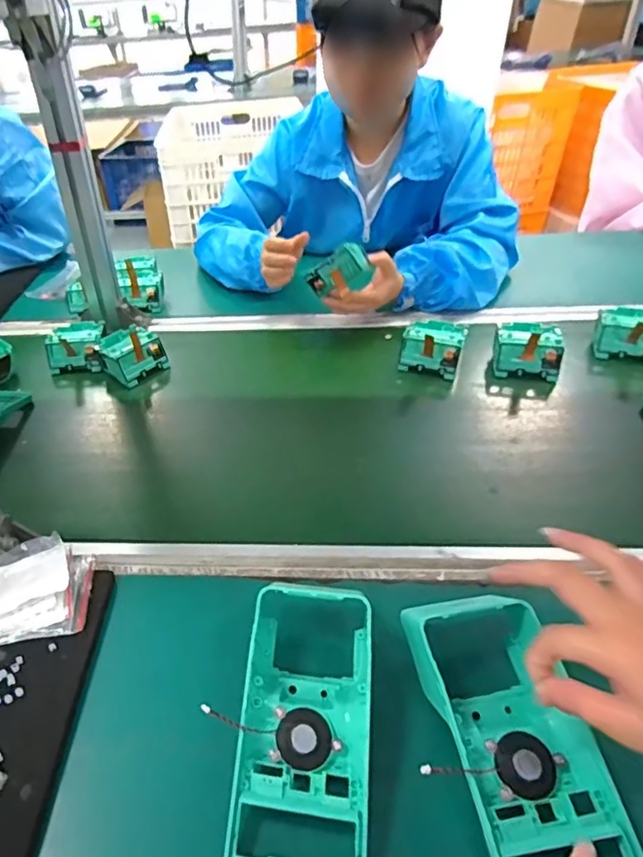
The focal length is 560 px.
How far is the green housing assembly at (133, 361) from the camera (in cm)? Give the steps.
Endpoints: (103, 370), (161, 341)
Actual size ~ 8.8 cm
Apparent size = sqrt((161 - 103)**2 + (370 - 341)**2) = 65 px
Depth = focal length * actual size / apparent size = 560 * 8.8 / 65 = 75.8 cm
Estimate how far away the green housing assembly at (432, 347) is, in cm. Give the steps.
Endpoints: (401, 341), (461, 354)
Actual size ~ 8.0 cm
Apparent size = sqrt((461 - 401)**2 + (354 - 341)**2) = 61 px
Depth = focal length * actual size / apparent size = 560 * 8.0 / 61 = 73.4 cm
